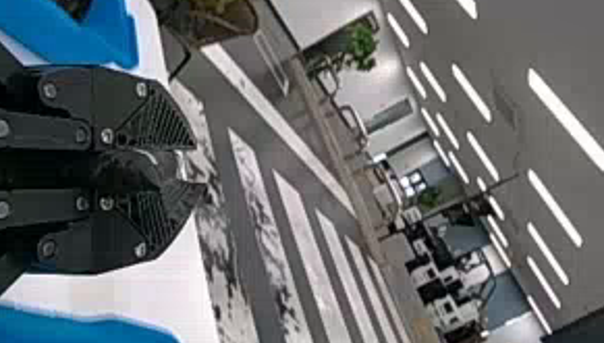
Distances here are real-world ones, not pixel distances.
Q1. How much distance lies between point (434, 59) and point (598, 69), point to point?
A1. 410.2 cm.

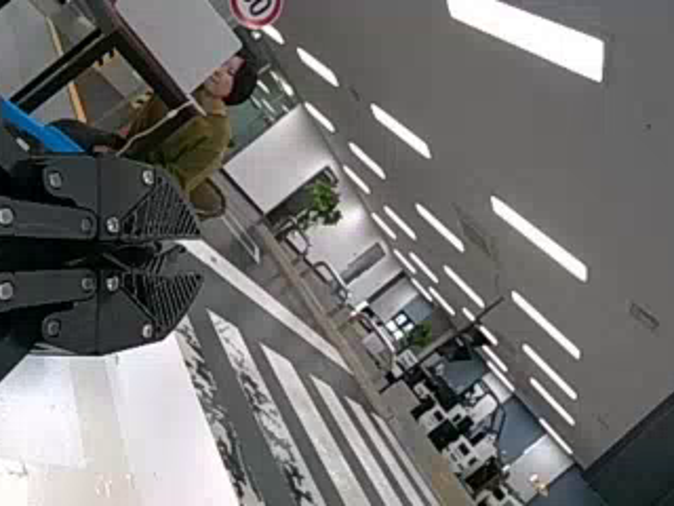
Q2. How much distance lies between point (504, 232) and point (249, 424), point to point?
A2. 382.4 cm.

